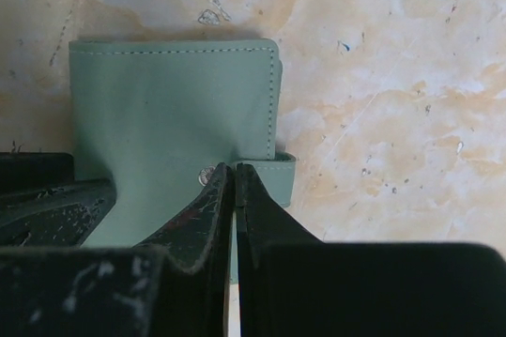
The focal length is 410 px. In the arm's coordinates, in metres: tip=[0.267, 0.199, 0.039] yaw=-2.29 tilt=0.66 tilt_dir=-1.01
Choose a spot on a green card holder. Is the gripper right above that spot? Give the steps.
Green card holder: at (176, 98)
Going straight down, the gripper lands at: (232, 160)
Offset right in the image ≈ -0.021 m
Offset up in the image ≈ 0.025 m
Image right, in the arm's axes = (cos(yaw), sin(yaw)) = (cos(-2.29), sin(-2.29)) = (-0.659, -0.752)
Image up, in the arm's axes = (-sin(yaw), cos(yaw)) = (0.752, -0.659)
Move = offset right * image right + offset up * image up = -0.021 * (-0.659, -0.752) + 0.025 * (0.752, -0.659) = (0.033, -0.001) m
Goal = tip + move = (0.267, 0.199) + (0.033, -0.001) = (0.300, 0.198) m
Distance to move = sqrt(0.033^2 + (-0.001)^2) = 0.033 m
Lined up (within 0.02 m)? 0.033 >= 0.02, so no
